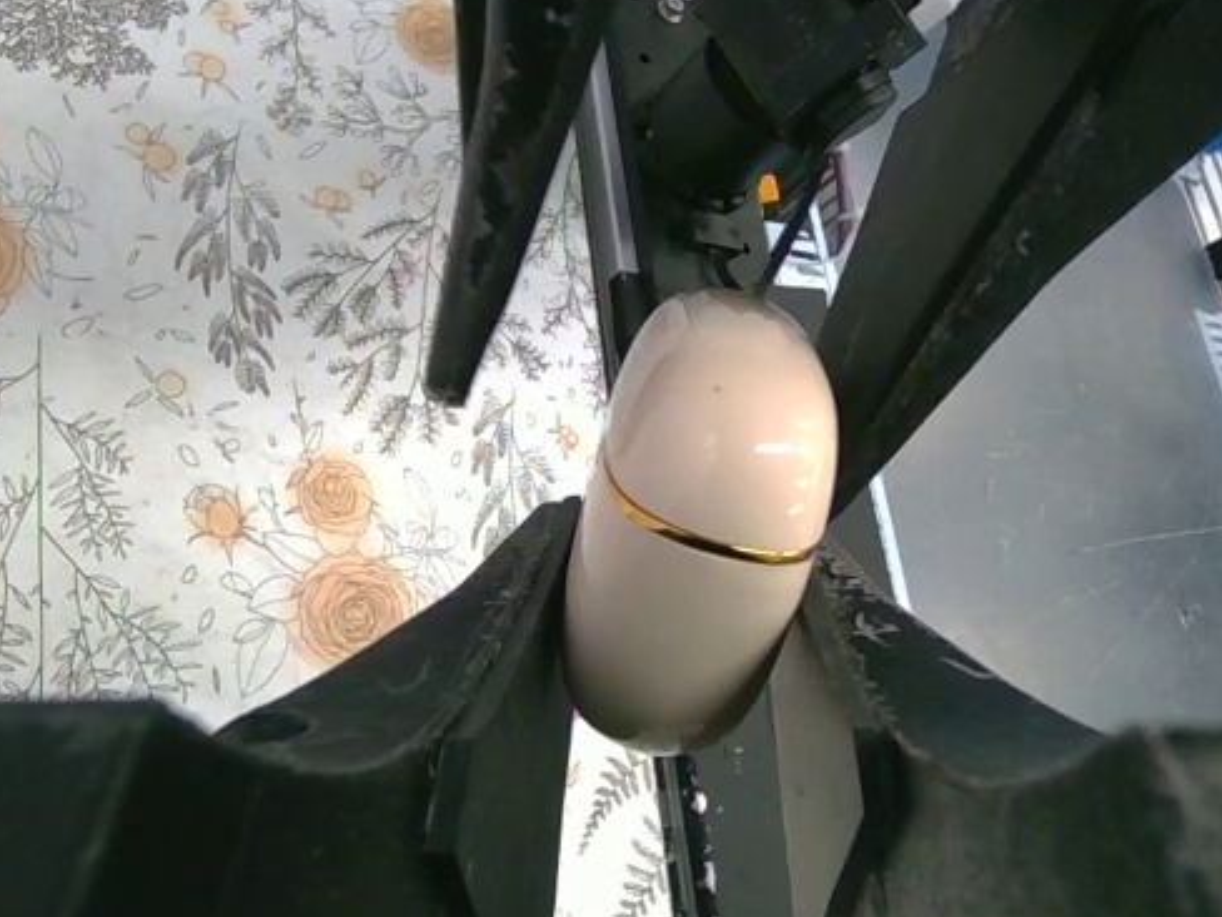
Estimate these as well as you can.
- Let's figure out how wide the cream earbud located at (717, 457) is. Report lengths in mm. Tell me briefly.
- 22 millimeters
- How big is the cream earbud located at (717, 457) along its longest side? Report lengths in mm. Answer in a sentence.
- I'd guess 46 millimeters.
